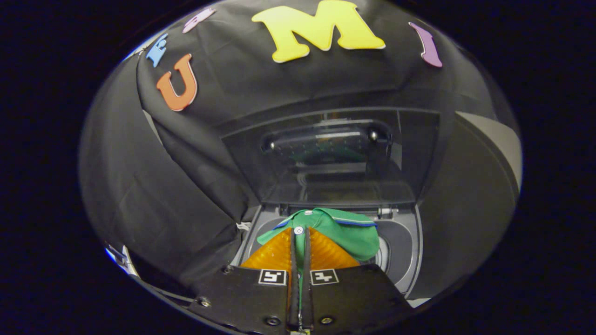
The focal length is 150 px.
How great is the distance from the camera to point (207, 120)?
20.94 inches

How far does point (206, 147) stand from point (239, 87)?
0.401 meters

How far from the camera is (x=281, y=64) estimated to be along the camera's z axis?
0.365 meters

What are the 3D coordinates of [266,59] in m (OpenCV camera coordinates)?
(-0.119, -0.410, 0.348)

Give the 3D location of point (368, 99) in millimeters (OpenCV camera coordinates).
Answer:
(225, -272, 422)

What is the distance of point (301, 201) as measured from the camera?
295 mm

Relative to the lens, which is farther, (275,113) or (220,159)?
(220,159)

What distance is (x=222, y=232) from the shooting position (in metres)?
0.918

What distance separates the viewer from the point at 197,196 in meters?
0.748

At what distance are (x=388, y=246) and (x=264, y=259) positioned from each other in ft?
0.918

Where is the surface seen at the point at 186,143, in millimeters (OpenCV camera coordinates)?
(-614, -157, 609)

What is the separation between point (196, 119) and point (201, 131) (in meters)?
0.074

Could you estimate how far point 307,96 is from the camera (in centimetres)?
44.7

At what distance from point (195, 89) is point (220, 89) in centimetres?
13.7

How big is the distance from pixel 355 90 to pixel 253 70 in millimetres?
355

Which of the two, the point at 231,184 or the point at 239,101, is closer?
the point at 239,101

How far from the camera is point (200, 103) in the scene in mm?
468

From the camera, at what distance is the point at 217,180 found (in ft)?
2.682

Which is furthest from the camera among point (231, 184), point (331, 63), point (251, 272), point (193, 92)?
point (231, 184)

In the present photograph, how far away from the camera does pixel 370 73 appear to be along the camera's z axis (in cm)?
34.9

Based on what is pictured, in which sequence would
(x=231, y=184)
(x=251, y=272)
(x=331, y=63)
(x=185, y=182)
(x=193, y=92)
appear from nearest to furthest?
(x=251, y=272) → (x=331, y=63) → (x=193, y=92) → (x=185, y=182) → (x=231, y=184)

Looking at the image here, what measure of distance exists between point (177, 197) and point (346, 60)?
106.9 cm

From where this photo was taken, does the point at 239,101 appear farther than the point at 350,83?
Yes
